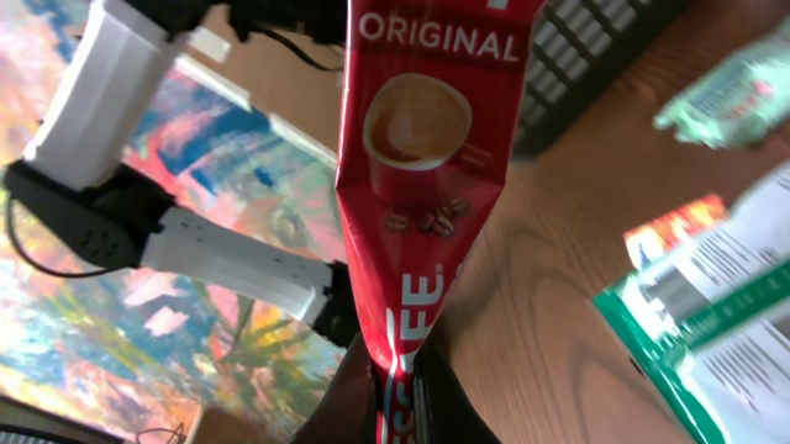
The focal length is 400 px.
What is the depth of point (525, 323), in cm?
42.5
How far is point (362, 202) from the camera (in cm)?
8.8
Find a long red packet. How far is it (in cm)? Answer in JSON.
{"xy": [401, 246], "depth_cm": 8.5}
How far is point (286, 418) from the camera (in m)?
1.545
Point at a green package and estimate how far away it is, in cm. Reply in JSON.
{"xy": [731, 109], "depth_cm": 32.9}
